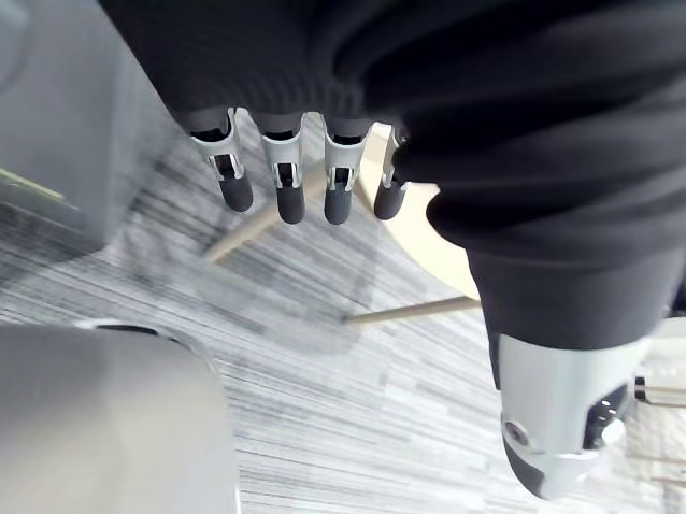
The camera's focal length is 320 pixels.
I'd like the distance from the camera to the spot at (442, 456).
Answer: 90.0 cm from the camera.
More than 7.8 cm between the camera and the spot at (344, 199)?
Answer: Yes.
From the camera, how far is the spot at (346, 396)?
Answer: It's 80.3 cm away.
Find the depth of the spot at (369, 257).
Answer: Roughly 90.0 cm from the viewpoint.
Work out how far the spot at (273, 33) is from the camera's viewpoint.
Answer: Looks like 6.5 cm.
Give me the range from the camera to the spot at (353, 407).
Answer: About 80.7 cm.
Would you say the spot at (142, 450) lies more than 30 cm from where the camera is?
Answer: No.
